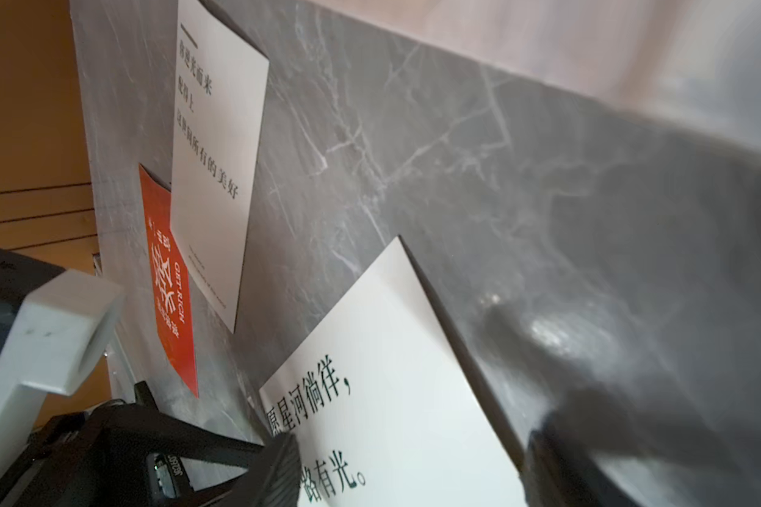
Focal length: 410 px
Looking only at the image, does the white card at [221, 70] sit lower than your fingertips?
No.
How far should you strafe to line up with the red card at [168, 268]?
Seen from the wrist camera, the red card at [168, 268] is offset from the fingertips by 174 mm to the left.
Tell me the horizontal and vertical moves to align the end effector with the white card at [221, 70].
Lining the jaws up with the white card at [221, 70] requires a translation of 82 mm to the left and 63 mm up.
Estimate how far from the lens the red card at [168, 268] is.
From where the picture was taken, the red card at [168, 268] is about 291 mm away.
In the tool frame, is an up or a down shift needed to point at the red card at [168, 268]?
In the tool frame, the vertical direction toward the red card at [168, 268] is down.
